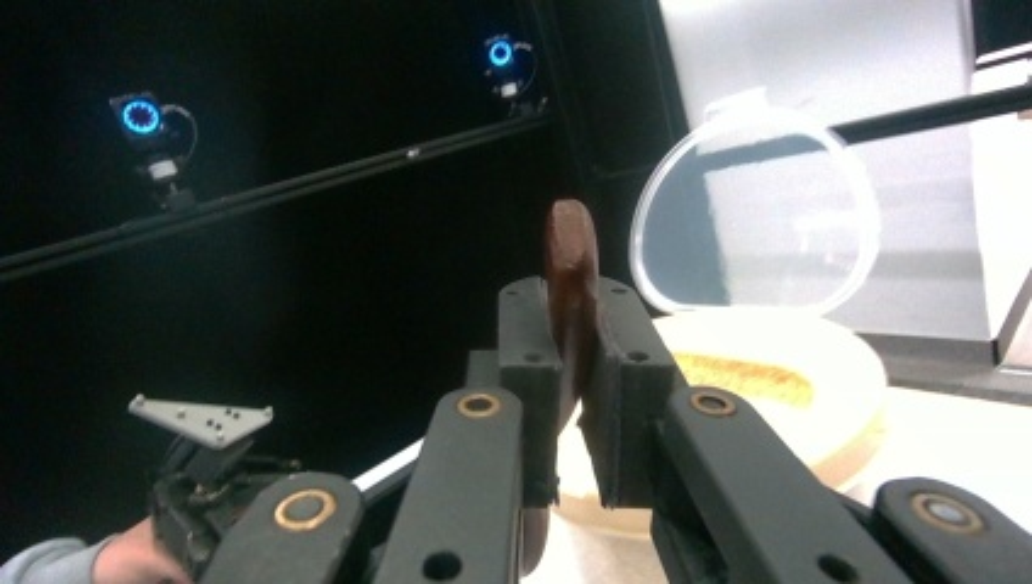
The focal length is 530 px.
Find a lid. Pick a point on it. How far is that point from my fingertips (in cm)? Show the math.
Where the fingertips would meet: at (556, 322), depth ≈ 11.2 cm
Lid: at (753, 227), depth ≈ 32.6 cm
Forward = object depth - fingertip depth = 32.6 - 11.2 = 21.4 cm
Right of the fingertips ≈ 13.8 cm
Down from the fingertips ≈ -4.6 cm
Straight-line distance = sqrt(forward^2 + right^2 + down^2) = sqrt(21.4^2 + 13.8^2 + (-4.6)^2) = 25.9 cm
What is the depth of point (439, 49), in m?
1.357
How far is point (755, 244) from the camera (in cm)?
32.5
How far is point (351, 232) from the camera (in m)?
1.239
